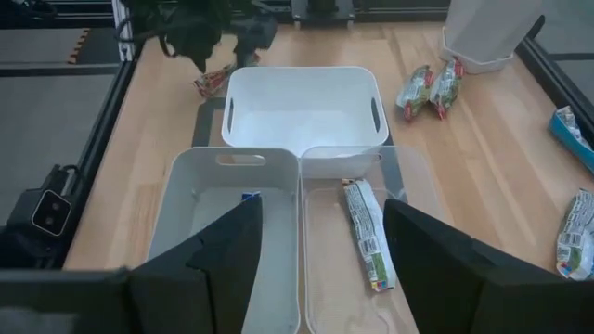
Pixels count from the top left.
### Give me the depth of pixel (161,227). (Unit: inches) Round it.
12

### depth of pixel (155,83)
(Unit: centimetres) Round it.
52

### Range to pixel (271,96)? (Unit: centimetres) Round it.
45

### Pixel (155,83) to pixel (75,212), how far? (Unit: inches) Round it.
10

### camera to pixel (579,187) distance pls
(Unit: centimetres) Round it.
41

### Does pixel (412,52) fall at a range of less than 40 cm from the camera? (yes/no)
No

